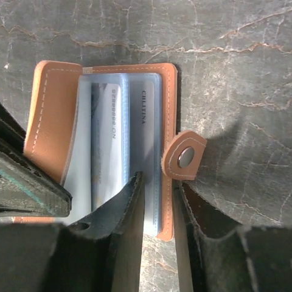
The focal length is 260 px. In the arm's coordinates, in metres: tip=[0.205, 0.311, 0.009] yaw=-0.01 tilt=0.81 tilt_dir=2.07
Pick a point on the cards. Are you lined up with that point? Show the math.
Cards: at (111, 134)
Spot straight below the gripper: (158, 176)
Offset right in the image: about -0.022 m
Offset up in the image: about 0.024 m
Image right, in the arm's axes = (cos(yaw), sin(yaw)) = (cos(-0.01), sin(-0.01)) = (1.000, -0.010)
Image up, in the arm's axes = (-sin(yaw), cos(yaw)) = (0.010, 1.000)
Move = offset right * image right + offset up * image up = -0.022 * (1.000, -0.010) + 0.024 * (0.010, 1.000) = (-0.022, 0.024) m
Goal = tip + move = (0.205, 0.311) + (-0.022, 0.024) = (0.183, 0.335) m
Distance to move = sqrt((-0.022)^2 + 0.024^2) = 0.033 m
Lined up (within 0.02 m)? 0.033 >= 0.02, so no
